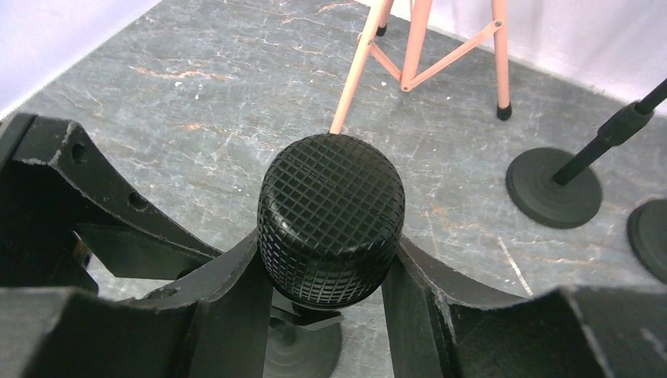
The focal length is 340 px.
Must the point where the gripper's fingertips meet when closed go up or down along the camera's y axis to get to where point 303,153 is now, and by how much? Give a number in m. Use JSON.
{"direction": "up", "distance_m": 0.027}

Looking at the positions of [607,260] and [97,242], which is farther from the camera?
[607,260]

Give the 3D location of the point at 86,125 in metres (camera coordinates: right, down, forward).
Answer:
(-0.368, -0.097, 0.505)

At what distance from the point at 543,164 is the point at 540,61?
208 millimetres

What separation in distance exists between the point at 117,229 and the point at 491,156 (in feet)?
1.44

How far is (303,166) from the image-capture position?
9.9cm

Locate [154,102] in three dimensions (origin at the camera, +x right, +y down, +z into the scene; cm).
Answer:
(-27.3, -13.4, 52.0)

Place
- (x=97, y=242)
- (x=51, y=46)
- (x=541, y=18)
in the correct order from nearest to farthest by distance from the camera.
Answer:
(x=97, y=242)
(x=541, y=18)
(x=51, y=46)

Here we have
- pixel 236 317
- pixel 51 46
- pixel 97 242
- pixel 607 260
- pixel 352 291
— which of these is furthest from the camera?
pixel 51 46

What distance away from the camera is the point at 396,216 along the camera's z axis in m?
0.10

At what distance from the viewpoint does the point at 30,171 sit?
0.365 ft

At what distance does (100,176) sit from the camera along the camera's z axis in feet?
0.42

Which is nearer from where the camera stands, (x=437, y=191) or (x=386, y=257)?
(x=386, y=257)

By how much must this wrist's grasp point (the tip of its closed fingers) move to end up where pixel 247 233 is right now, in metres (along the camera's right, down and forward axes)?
(-0.102, 0.036, 0.266)

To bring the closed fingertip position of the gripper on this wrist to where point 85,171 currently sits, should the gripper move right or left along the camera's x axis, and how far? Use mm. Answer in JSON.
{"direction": "left", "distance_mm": 87}

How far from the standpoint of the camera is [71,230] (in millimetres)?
141

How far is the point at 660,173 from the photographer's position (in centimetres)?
42.9

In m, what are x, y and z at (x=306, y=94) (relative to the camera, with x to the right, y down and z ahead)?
(-0.039, -0.145, 0.514)

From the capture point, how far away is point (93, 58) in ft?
1.88

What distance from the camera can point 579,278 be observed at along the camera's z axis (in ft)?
1.23

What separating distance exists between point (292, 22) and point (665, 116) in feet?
1.89

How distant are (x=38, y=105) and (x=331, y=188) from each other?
2.111 feet

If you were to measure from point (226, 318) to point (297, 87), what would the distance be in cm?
48.7

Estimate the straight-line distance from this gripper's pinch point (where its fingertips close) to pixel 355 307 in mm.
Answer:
249

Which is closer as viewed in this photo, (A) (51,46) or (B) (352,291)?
(B) (352,291)

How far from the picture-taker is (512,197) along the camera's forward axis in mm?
419

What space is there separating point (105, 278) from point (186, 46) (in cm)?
39.1
